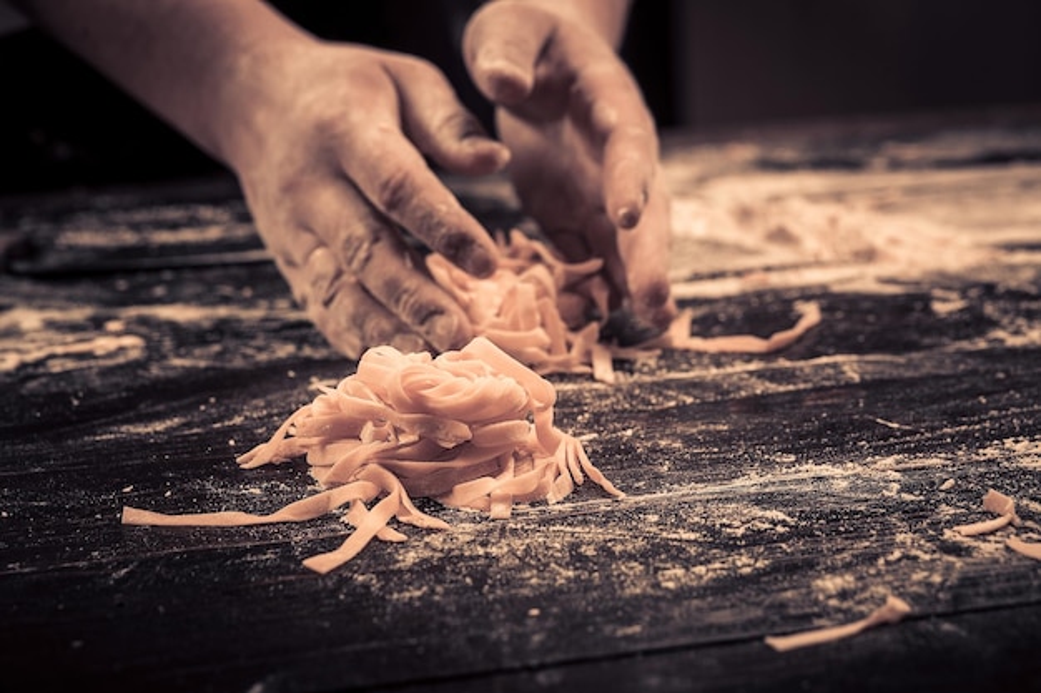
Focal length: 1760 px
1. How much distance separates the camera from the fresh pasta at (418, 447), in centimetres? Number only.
67.8
